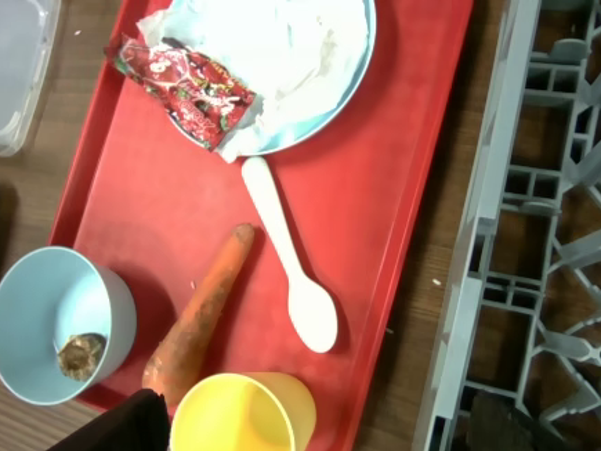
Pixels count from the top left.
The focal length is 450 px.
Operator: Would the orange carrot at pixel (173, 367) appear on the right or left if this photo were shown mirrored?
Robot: right
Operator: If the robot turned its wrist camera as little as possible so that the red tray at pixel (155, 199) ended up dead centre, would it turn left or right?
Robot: left
